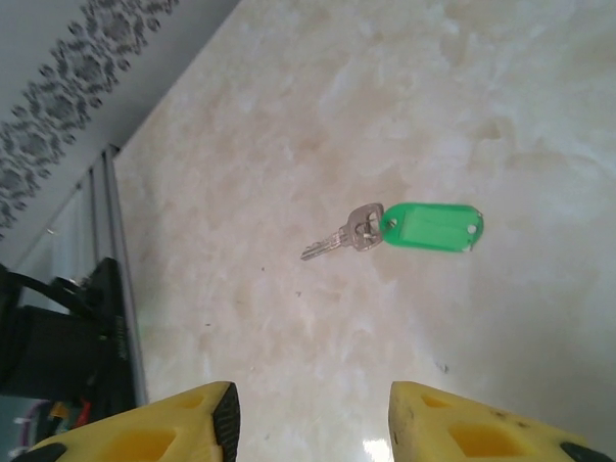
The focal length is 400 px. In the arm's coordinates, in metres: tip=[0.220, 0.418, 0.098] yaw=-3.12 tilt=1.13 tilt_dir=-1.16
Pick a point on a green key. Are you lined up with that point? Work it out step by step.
Green key: pixel (420, 225)
Going straight down, the gripper lands at: (449, 432)
Offset right in the image ≈ 0.005 m (as if seen from straight overhead; perspective puts the point's pixel left of the landing spot)
Offset up in the image ≈ 0.088 m
Image right, in the arm's axes = (cos(yaw), sin(yaw)) = (cos(-3.12), sin(-3.12)) = (-1.000, -0.022)
Image up, in the arm's axes = (-sin(yaw), cos(yaw)) = (0.022, -1.000)
Move = offset right × image right + offset up × image up = 0.005 × (-1.000, -0.022) + 0.088 × (0.022, -1.000) = (-0.003, -0.088) m
New position = tip + move = (0.220, 0.418) + (-0.003, -0.088) = (0.217, 0.330) m
Distance to move = √((-0.003)² + (-0.088)²) = 0.088 m
Lined up (within 0.02 m)? 0.088 ≥ 0.02, so no
